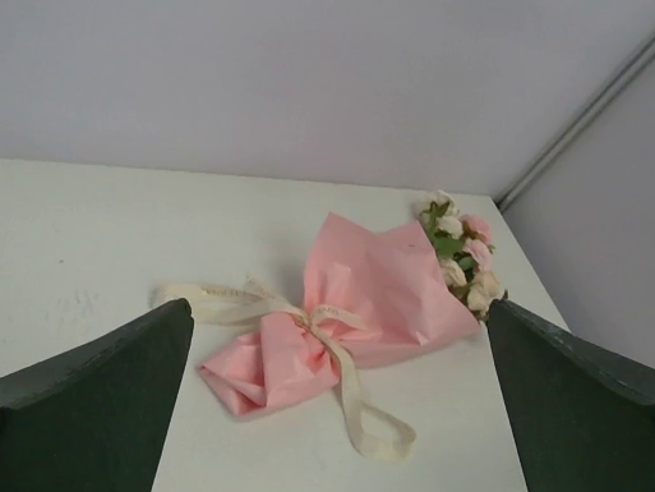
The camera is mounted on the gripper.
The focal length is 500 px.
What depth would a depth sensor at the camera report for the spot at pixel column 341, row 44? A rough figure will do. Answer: 683 mm.
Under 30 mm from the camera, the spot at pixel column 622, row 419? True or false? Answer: False.
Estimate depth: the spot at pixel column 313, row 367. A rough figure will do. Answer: 606 mm.
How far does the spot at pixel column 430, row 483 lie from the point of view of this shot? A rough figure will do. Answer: 626 mm.
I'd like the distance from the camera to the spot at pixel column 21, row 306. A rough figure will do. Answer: 562 mm.
